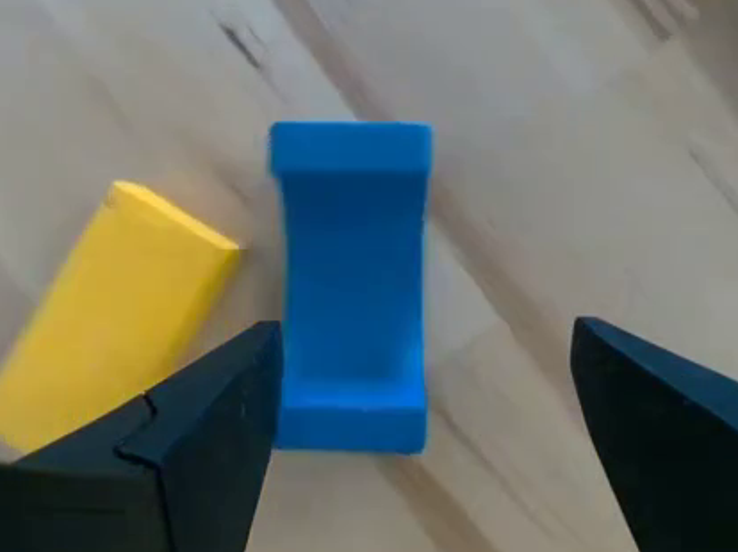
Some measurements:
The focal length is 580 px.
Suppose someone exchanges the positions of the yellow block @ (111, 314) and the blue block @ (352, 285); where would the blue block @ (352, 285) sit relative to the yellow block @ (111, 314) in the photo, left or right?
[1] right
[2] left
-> [2]
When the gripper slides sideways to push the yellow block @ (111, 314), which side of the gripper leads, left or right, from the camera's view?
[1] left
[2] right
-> [1]
